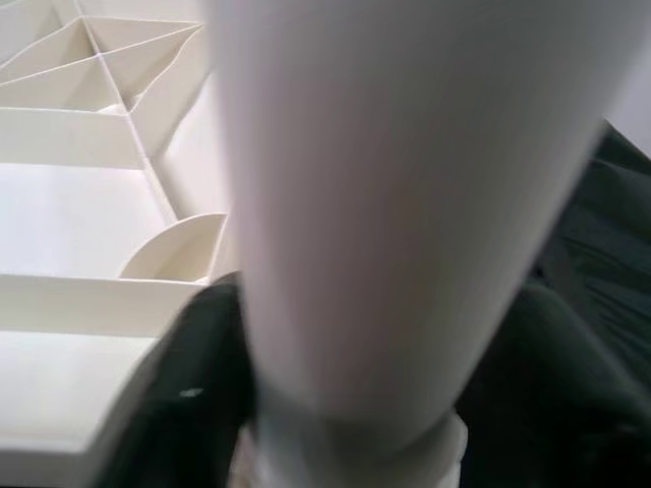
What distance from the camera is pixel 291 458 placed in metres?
0.07

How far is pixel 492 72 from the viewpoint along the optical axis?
0.06 metres

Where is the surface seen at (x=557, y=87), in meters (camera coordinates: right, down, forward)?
(0.044, -0.029, 0.077)

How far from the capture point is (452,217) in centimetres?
6.0

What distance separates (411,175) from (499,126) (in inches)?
0.69

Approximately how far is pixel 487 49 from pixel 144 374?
0.07 m

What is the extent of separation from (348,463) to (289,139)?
50 mm

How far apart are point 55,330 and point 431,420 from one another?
13.0 centimetres

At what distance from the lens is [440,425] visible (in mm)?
64

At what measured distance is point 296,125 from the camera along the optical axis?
0.200 ft

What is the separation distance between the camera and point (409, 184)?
0.06 metres

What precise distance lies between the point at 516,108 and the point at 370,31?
0.094ft

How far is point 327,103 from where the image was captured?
0.06 metres

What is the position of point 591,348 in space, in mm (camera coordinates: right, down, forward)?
(40, 16, 62)

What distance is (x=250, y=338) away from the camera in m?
0.07

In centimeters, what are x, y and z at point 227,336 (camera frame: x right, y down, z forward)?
(-1.5, 1.5, 6.2)

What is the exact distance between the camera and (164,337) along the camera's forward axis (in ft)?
0.21

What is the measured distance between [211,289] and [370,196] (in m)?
0.03
